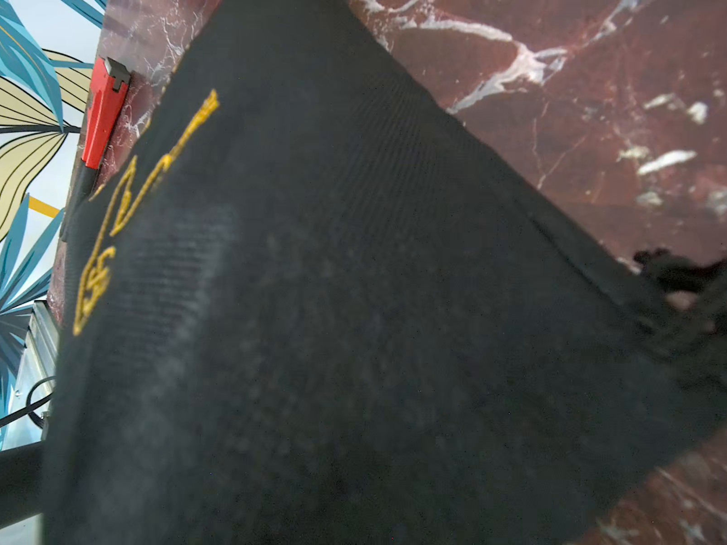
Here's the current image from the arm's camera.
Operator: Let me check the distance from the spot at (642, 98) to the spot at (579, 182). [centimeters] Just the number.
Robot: 2.8
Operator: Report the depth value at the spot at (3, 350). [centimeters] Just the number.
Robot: 48.3
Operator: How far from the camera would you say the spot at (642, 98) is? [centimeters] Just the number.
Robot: 9.9
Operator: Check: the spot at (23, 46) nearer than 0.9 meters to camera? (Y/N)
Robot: Y
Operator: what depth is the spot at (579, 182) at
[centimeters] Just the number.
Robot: 10.6
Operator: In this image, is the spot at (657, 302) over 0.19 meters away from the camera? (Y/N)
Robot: N
